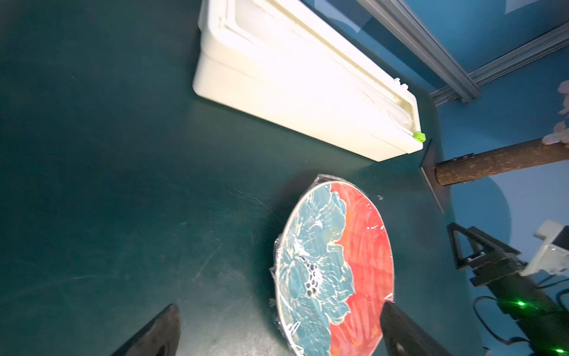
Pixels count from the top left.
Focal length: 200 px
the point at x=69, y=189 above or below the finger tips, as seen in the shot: above
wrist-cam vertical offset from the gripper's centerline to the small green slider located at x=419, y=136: 1.8 cm up
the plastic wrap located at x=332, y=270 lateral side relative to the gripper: right
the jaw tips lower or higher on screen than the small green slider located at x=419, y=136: lower
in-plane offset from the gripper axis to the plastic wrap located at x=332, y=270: 6.6 cm right, 11.6 cm down
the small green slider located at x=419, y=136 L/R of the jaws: right
